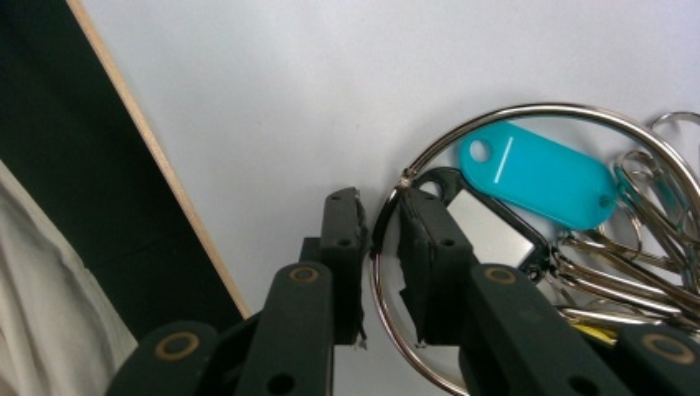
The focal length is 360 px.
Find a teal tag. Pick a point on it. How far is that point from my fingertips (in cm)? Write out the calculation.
Where the fingertips would meet: at (377, 218), depth ~ 11.2 cm
Teal tag: at (535, 175), depth ~ 10.0 cm
Forward = object depth - fingertip depth = 10.0 - 11.2 = -1.2 cm
Right of the fingertips ~ 4.3 cm
Down from the fingertips ~ -1.3 cm
Distance = sqrt(forward**2 + right**2 + down**2) = sqrt((-1.2)**2 + 4.3**2 + (-1.3)**2) = 4.6 cm
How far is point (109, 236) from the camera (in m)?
0.19
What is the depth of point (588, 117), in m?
0.10
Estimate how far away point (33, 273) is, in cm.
17.9
